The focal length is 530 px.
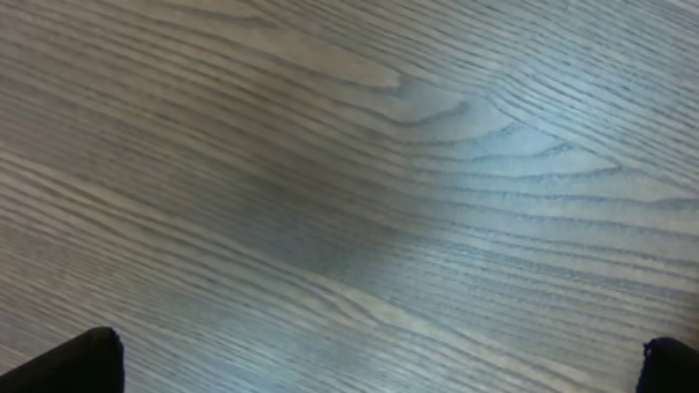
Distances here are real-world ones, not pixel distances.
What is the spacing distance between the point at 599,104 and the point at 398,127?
112 mm

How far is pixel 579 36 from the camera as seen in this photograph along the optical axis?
27.4 centimetres

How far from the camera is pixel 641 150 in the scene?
0.922ft

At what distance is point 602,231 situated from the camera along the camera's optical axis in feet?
0.953

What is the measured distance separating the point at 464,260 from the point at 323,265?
0.081 meters

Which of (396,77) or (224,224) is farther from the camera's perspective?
(224,224)

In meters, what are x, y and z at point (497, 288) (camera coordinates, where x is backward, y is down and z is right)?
(-0.301, 0.053, 0.085)

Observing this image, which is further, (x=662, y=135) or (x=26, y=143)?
(x=26, y=143)

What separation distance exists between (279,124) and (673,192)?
0.225m

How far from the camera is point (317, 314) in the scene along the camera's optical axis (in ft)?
1.024

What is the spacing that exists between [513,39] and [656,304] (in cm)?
17.3

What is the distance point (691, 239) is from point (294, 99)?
238mm

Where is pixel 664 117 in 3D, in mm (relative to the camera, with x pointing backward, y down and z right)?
(-277, -43, 174)

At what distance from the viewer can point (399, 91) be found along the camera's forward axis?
0.287 m

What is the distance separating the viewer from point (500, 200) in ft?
0.959

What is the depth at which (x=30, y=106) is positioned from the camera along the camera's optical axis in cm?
30.6

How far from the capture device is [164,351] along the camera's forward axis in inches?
12.73

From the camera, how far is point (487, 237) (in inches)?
11.68

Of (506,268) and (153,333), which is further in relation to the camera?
(153,333)

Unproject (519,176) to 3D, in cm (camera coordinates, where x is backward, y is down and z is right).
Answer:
(-28.9, -1.1, 9.6)

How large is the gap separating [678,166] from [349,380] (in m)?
0.225
